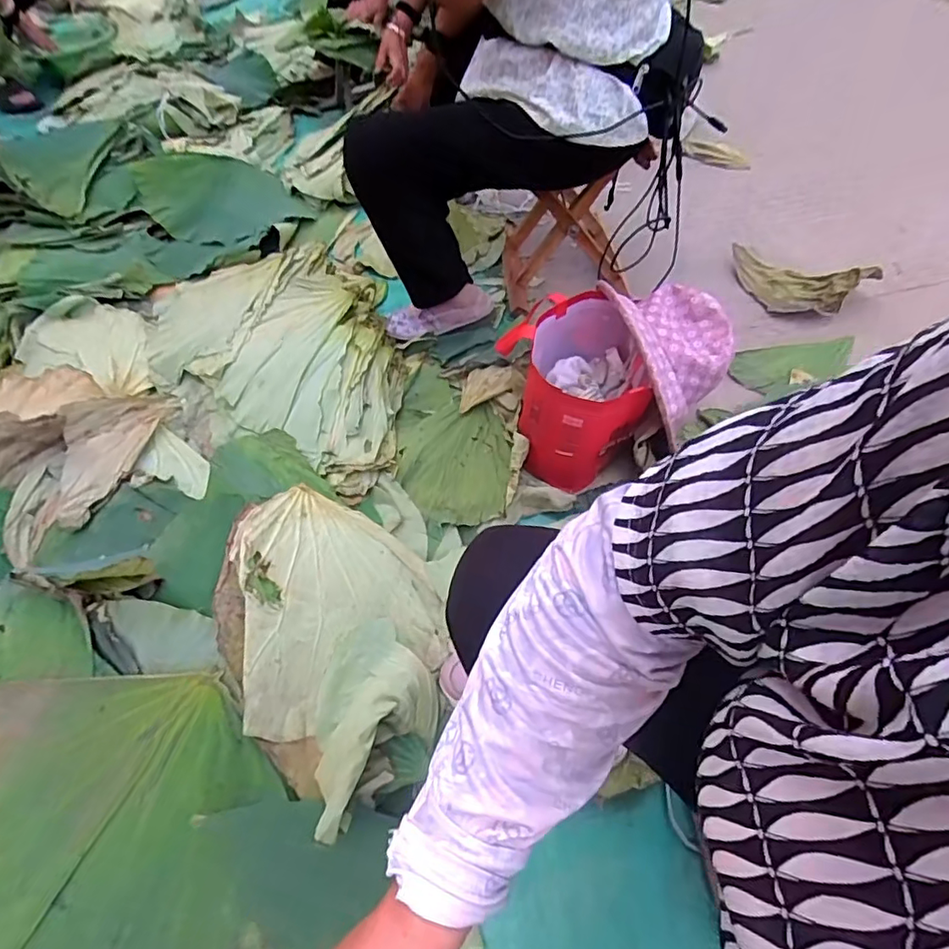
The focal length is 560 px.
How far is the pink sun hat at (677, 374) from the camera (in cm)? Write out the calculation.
Edge pixels: (602, 281), (675, 445)
Real span ≈ 27.0 cm
Span in pixels = √((675 − 602)² + (445 − 281)²) = 180 px
Distance from the camera = focal length × real span / span in pixels = 560 × 27.0 / 180 = 84.0 cm
